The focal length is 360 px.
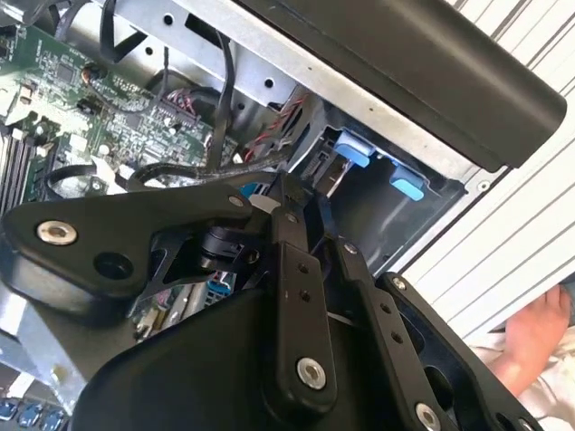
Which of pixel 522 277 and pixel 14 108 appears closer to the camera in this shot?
pixel 14 108

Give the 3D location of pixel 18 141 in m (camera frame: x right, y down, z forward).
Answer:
(-0.224, -0.061, 0.295)

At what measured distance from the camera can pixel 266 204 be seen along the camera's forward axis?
0.409 ft

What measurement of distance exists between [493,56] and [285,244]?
0.11 metres

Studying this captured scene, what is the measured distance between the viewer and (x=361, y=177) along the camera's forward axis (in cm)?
26.7

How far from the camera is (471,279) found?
406mm

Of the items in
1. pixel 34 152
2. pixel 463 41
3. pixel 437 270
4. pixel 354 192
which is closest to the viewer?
pixel 463 41

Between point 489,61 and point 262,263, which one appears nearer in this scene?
point 262,263

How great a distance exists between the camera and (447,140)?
0.468 feet

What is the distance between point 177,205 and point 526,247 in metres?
0.41

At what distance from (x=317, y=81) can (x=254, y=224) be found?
5.9cm

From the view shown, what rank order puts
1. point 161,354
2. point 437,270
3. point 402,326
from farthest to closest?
point 437,270 → point 402,326 → point 161,354

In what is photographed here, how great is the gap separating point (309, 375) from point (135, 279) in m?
0.04

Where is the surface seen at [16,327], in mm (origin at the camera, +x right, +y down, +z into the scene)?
(-51, 21, 67)

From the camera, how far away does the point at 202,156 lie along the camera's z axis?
12.23 inches

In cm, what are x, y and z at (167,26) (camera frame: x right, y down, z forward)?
(-6.3, -9.9, 18.6)

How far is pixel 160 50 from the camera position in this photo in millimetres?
276

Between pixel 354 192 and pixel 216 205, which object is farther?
pixel 354 192

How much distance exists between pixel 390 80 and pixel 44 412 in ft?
1.36

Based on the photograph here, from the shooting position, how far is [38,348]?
0.210 feet

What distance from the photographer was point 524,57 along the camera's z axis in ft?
0.92

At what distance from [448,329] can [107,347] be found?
9.0 cm

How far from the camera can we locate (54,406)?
0.34 m
